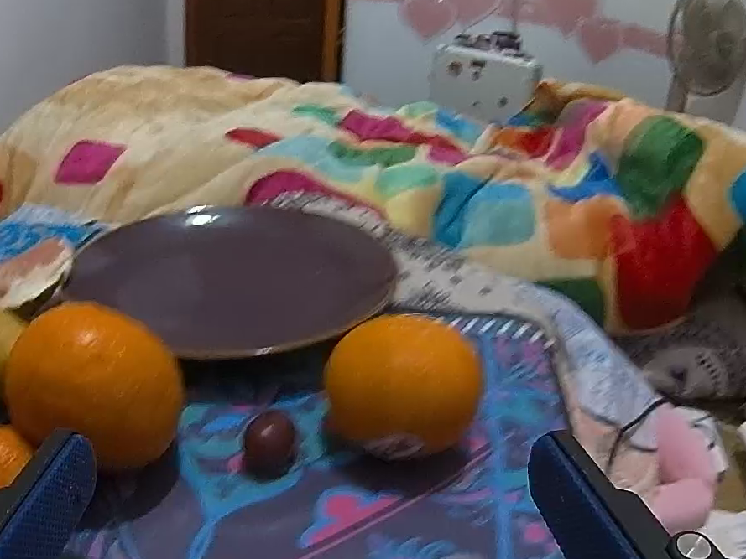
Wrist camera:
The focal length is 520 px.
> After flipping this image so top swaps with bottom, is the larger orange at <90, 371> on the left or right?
left
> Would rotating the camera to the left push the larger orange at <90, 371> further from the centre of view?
no
